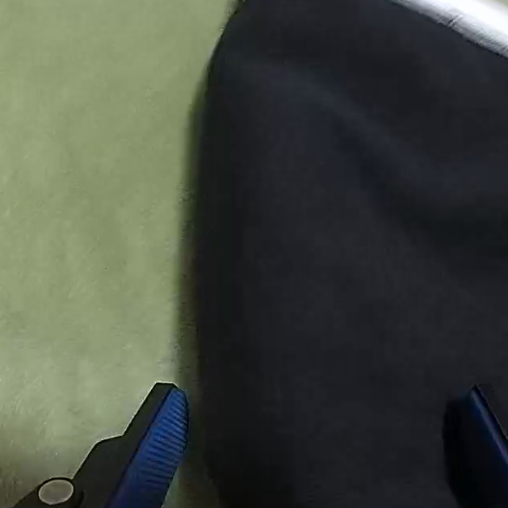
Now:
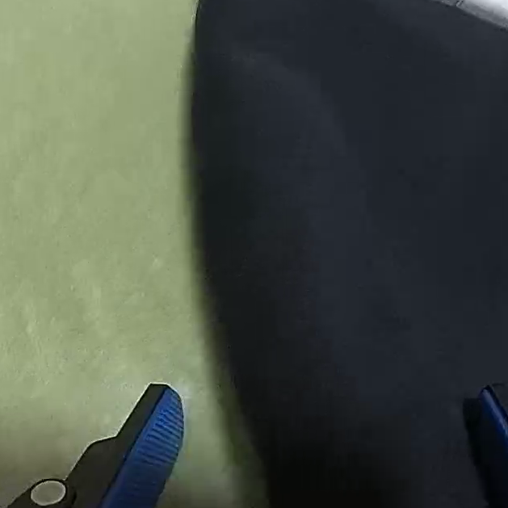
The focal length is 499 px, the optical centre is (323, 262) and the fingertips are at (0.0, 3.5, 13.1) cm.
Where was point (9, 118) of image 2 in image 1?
[73, 67]
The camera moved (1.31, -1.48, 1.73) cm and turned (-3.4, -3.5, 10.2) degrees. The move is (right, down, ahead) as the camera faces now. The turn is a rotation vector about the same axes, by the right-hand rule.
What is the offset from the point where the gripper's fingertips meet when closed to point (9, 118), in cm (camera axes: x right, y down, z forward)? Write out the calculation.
Match in image 1: (73, 67)
Lens distortion: too large to triangulate
Depth by eye ≈ 13.8 cm
Right of the camera ≈ -10.5 cm
Down from the camera ≈ -4.8 cm
From the fingertips = (right, down, depth) − fingertips = (-10.5, -4.8, 13.8) − (0.0, 3.5, 13.1) = (-10.5, -8.3, 0.7) cm
Would the fingertips close on that exact spot? no
